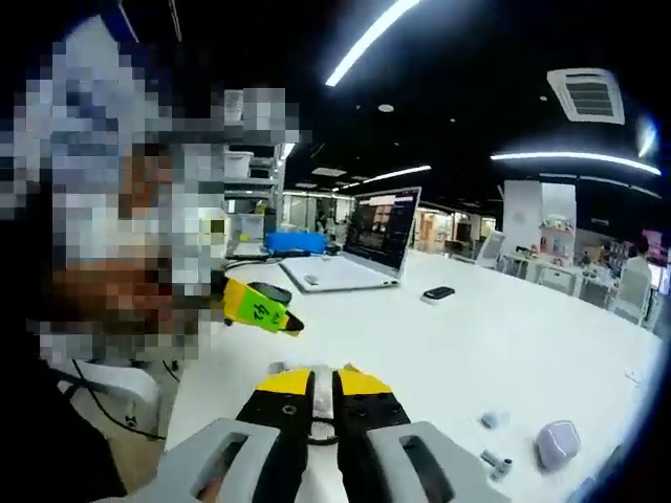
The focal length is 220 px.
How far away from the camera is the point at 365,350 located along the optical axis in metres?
0.261

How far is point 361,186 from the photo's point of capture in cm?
531.9

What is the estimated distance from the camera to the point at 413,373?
0.211 metres

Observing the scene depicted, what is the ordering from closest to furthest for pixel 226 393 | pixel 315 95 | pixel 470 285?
1. pixel 226 393
2. pixel 470 285
3. pixel 315 95

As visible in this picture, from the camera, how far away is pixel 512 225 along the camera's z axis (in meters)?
3.667

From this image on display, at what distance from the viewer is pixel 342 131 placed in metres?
3.432

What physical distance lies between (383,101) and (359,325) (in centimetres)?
316.0

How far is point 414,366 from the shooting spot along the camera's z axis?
0.739 ft

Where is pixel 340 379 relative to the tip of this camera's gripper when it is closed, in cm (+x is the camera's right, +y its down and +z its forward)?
(-0.5, 0.0, -3.2)

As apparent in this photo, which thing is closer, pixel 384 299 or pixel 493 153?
pixel 384 299

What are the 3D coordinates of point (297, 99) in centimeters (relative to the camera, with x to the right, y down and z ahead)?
(-43.4, -238.7, 250.9)

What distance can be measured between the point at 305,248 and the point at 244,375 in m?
0.848

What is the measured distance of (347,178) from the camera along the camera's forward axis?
5279 mm

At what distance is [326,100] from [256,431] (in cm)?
342.5

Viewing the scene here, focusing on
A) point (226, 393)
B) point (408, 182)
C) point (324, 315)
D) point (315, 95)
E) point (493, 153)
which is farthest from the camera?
point (408, 182)

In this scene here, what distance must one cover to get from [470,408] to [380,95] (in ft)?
10.559

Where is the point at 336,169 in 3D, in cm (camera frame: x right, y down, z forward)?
(20.8, -230.1, 498.4)

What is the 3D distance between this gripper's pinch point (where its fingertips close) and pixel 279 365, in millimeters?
126

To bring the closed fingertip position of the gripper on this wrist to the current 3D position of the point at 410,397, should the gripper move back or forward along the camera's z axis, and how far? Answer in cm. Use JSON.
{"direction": "forward", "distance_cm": 4.7}

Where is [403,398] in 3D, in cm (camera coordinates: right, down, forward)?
(7.2, 12.8, 17.4)

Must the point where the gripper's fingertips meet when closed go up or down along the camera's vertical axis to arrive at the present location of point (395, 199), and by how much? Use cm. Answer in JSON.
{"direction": "up", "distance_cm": 24.2}

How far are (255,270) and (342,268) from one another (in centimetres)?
25.3

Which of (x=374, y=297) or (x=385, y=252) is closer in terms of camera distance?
(x=374, y=297)

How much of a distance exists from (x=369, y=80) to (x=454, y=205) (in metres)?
4.118

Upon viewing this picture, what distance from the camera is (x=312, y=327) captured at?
1.039ft

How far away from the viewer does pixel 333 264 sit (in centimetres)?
69.0

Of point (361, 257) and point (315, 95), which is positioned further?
point (315, 95)
